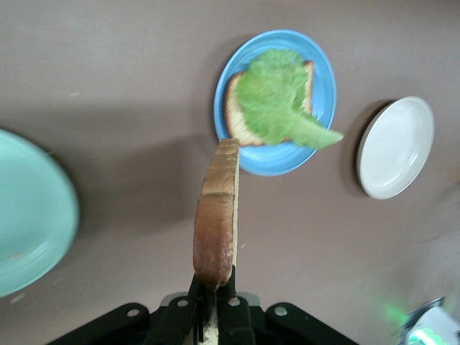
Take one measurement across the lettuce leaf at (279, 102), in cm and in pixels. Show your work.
True size ~ 13.6 cm
Edges: (256, 58), (302, 145)
Size in the image = sqrt((302 - 256)**2 + (145 - 58)**2) = 98 px
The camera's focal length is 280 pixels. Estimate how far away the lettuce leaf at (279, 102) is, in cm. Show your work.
Distance from the camera = focal length * true size / size in the image = 280 * 13.6 / 98 = 38.9 cm
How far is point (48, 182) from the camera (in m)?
0.308
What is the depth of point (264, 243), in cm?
49.4
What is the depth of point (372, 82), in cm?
48.2
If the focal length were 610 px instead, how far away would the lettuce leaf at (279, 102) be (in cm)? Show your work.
Distance from the camera = focal length * true size / size in the image = 610 * 13.6 / 98 = 84.7 cm
